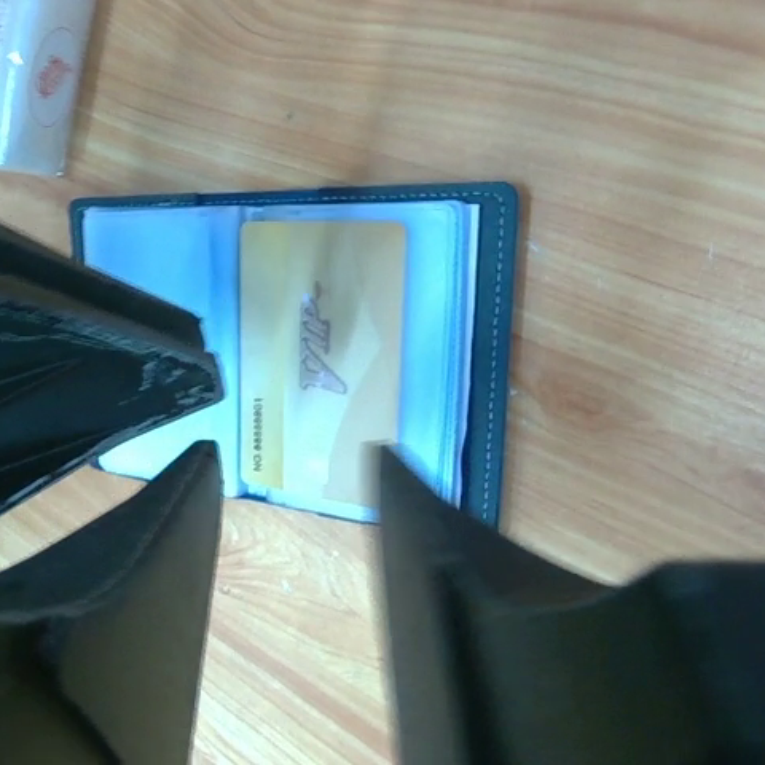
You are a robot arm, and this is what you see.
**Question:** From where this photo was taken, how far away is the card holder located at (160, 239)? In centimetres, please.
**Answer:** The card holder located at (160, 239) sits about 22.8 cm away.

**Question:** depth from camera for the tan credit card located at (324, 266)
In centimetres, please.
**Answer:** That's 20.4 cm.

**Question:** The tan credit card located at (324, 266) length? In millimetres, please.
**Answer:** Roughly 84 mm at its longest.

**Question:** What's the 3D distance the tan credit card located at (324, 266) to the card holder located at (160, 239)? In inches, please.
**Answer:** The distance is about 2.4 in.

